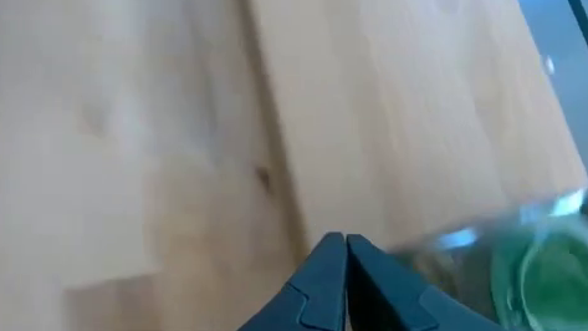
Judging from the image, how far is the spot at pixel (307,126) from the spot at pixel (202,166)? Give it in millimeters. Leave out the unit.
69
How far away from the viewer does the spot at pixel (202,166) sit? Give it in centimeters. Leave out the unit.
23.8
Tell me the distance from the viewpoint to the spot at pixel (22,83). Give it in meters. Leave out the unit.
0.227
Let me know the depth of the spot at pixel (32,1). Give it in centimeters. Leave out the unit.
24.3
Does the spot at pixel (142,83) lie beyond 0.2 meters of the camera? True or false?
true
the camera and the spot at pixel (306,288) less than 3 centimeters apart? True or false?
false
